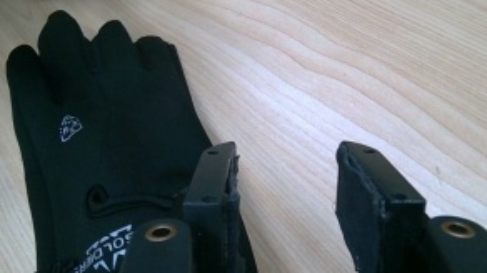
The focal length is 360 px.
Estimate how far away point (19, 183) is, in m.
0.210
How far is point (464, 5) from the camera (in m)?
0.230
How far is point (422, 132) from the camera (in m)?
0.189
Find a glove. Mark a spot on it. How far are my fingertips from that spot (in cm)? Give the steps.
Where the fingertips would meet: at (286, 167), depth: about 11.2 cm
Glove: at (112, 135), depth: about 19.1 cm
Forward = object depth - fingertip depth = 19.1 - 11.2 = 7.9 cm
Right of the fingertips: about -8.6 cm
Down from the fingertips: about -1.2 cm
Total distance = sqrt(forward^2 + right^2 + down^2) = sqrt(7.9^2 + (-8.6)^2 + (-1.2)^2) = 11.7 cm
